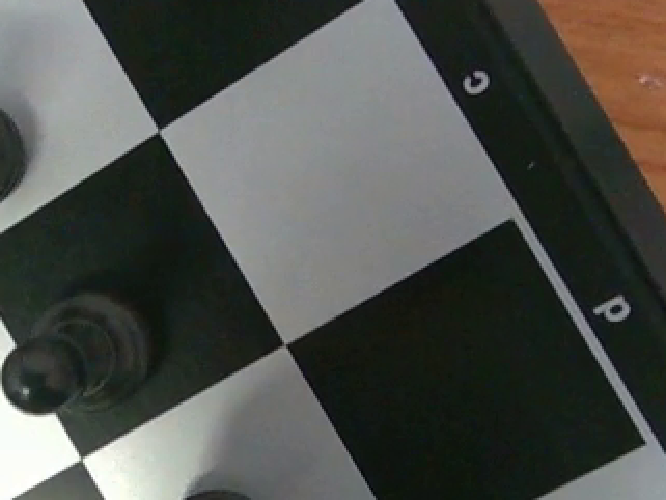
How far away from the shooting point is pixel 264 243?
0.10m

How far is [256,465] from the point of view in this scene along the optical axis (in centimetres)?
10.4

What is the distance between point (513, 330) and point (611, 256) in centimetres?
1.4

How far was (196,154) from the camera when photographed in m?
0.10

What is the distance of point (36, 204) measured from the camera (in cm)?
10.3

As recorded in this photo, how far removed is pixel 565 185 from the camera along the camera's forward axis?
0.332 ft

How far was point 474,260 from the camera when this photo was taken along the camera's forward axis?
0.10 m

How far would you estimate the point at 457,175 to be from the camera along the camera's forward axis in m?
0.10

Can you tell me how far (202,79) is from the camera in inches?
3.99

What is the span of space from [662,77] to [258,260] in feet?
0.20

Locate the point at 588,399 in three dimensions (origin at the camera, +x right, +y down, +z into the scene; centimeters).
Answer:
(3.0, 1.8, 10.2)

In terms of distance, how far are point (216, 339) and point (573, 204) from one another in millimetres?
46

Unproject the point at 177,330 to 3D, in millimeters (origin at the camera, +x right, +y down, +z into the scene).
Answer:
(-20, 10, 103)

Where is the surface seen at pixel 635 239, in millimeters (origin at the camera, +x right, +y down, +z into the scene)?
(35, -1, 101)

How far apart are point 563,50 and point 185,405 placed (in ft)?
0.21

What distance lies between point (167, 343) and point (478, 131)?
1.83 inches

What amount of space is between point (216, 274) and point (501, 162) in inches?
1.46

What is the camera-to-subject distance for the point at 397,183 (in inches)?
3.99
